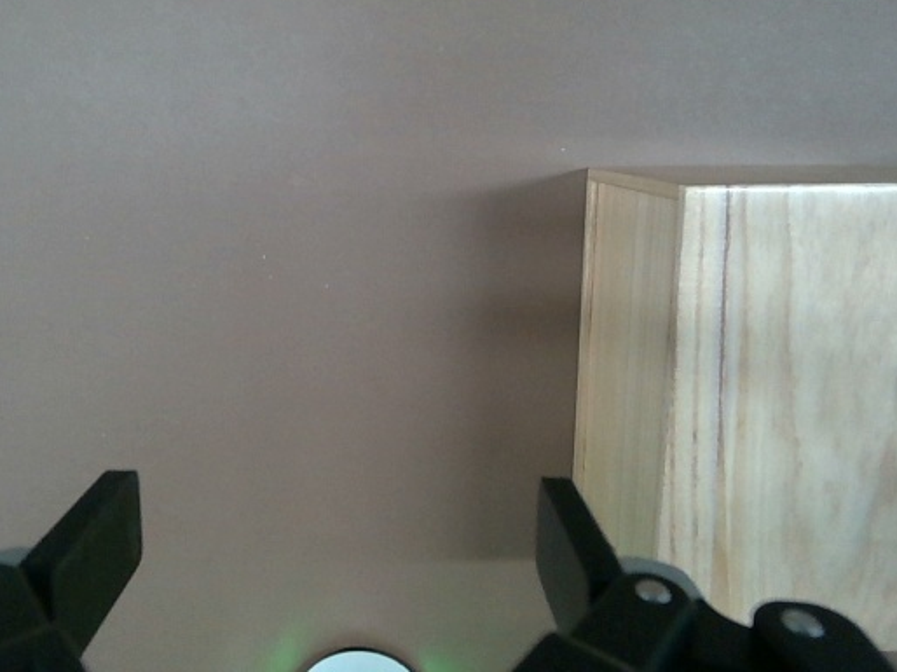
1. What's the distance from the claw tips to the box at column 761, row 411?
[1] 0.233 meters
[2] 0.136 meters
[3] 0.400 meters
[3]
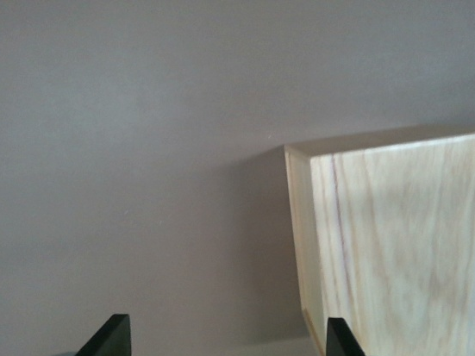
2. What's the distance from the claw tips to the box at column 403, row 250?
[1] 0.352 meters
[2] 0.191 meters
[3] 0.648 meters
[1]
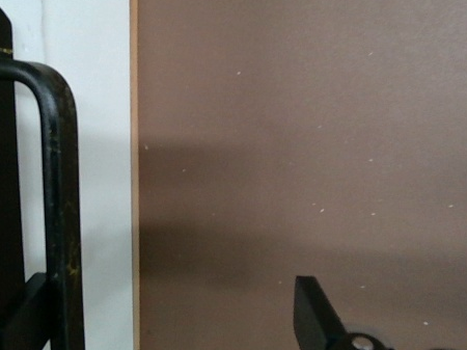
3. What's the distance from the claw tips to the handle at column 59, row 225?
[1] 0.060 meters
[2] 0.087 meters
[1]
